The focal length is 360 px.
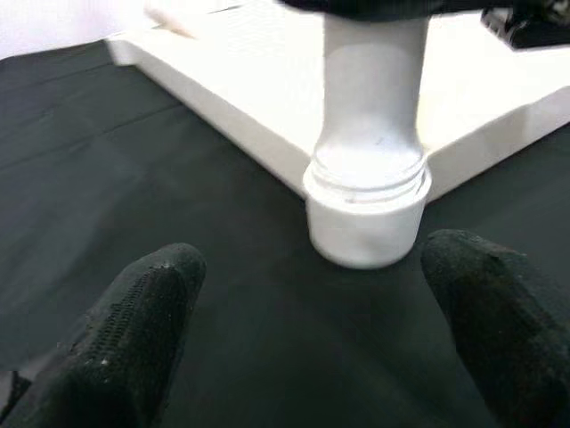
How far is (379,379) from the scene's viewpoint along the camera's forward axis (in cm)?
13.3

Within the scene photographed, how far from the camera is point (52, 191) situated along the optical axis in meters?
0.268

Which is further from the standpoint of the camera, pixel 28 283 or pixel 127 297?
pixel 28 283

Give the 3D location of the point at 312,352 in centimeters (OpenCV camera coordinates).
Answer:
(1.0, 5.6, 14.5)

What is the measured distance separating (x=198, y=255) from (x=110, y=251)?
132mm

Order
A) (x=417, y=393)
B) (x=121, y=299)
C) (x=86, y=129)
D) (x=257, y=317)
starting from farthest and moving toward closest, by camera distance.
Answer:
1. (x=86, y=129)
2. (x=257, y=317)
3. (x=417, y=393)
4. (x=121, y=299)

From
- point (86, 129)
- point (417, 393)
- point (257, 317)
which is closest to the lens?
point (417, 393)

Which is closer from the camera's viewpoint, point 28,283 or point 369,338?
point 369,338

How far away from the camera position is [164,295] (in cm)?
7.6

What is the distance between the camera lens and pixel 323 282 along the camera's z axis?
0.568ft

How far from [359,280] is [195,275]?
98 mm

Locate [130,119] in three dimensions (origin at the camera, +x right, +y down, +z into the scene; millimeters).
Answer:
(-153, -93, 350)

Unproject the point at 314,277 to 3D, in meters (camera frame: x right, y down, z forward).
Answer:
(0.013, 0.031, 0.176)

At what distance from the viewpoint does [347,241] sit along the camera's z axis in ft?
0.530

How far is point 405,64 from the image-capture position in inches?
4.69

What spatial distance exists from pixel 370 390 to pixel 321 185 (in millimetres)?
80

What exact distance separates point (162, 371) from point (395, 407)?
0.090m

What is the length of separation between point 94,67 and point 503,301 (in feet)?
1.868

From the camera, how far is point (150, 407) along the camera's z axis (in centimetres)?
6.6

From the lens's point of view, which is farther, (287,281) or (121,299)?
(287,281)

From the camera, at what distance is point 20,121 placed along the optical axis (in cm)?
38.4

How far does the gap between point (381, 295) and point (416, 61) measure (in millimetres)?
98

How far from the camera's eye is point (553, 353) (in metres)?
0.058
